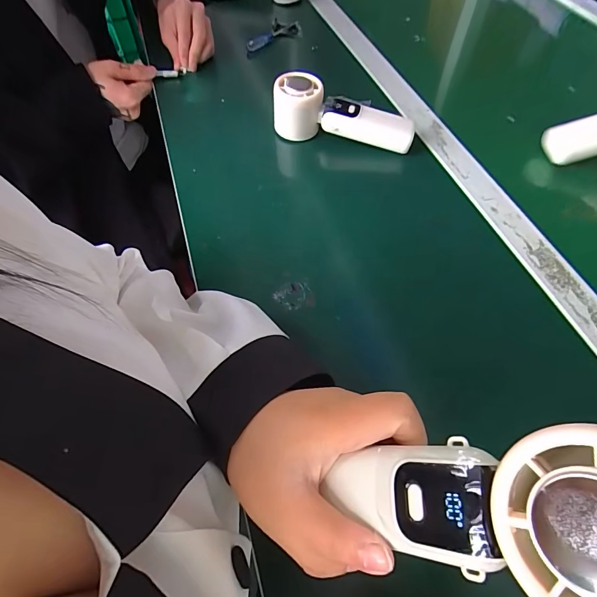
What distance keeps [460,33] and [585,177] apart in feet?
2.523

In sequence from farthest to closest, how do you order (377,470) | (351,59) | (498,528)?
1. (351,59)
2. (377,470)
3. (498,528)

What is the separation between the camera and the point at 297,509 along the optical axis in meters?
0.173

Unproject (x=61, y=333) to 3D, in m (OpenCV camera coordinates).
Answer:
(-0.117, 0.017, 0.184)

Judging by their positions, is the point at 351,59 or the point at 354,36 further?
the point at 354,36

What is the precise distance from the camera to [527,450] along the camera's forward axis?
0.118 m

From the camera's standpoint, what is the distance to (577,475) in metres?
0.106

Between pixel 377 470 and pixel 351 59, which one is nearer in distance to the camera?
pixel 377 470

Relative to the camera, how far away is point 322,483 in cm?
18.8

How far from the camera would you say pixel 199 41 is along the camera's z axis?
21.07 inches

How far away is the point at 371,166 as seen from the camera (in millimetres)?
464

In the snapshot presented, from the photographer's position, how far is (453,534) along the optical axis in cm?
14.0

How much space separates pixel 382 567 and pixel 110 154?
616mm

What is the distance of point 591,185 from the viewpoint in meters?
0.453

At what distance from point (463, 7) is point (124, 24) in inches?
30.23

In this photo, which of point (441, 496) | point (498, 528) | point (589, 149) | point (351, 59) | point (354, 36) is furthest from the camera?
point (354, 36)

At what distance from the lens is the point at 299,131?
459 millimetres

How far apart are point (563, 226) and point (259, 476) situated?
0.522 meters

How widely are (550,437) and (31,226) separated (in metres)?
0.259

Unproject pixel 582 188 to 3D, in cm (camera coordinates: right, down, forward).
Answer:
(34.4, -13.4, 45.6)

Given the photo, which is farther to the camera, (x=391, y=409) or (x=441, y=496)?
(x=391, y=409)

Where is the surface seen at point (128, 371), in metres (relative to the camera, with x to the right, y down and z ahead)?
(-0.090, 0.039, 0.198)
